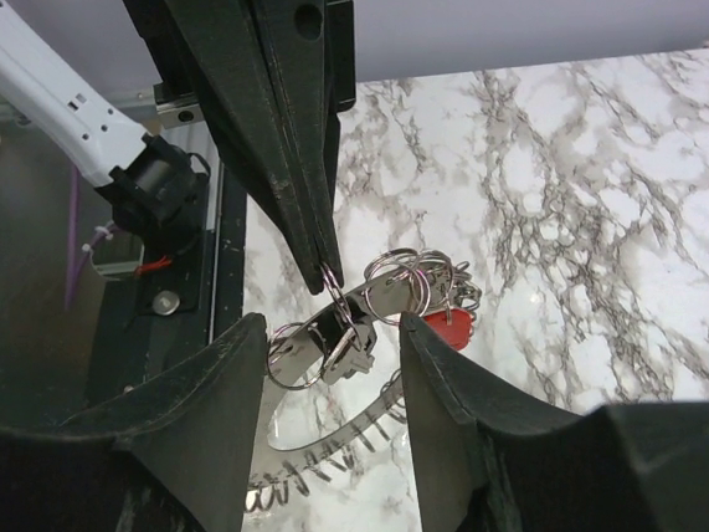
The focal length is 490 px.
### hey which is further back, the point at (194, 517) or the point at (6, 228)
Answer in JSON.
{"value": "point at (6, 228)"}

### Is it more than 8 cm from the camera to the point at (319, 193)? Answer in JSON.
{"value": true}

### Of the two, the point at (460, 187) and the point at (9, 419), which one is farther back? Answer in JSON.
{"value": "point at (460, 187)"}

